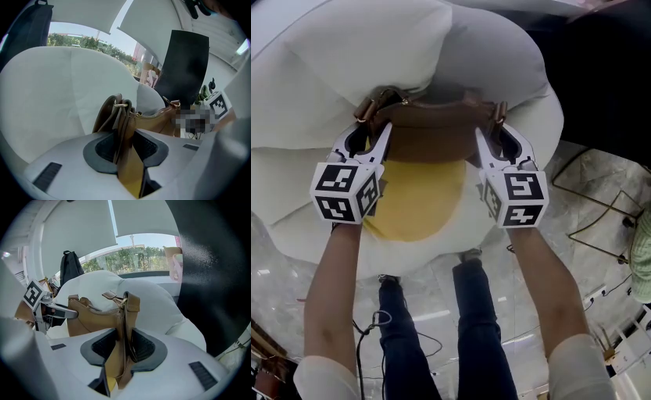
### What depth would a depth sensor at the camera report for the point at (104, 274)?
0.248 m

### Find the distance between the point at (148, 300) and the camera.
0.167 m

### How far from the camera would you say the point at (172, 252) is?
0.301 m

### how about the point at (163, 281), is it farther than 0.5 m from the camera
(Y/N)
N

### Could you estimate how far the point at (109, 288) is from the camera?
0.229 m

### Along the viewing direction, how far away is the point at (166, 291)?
0.174 m

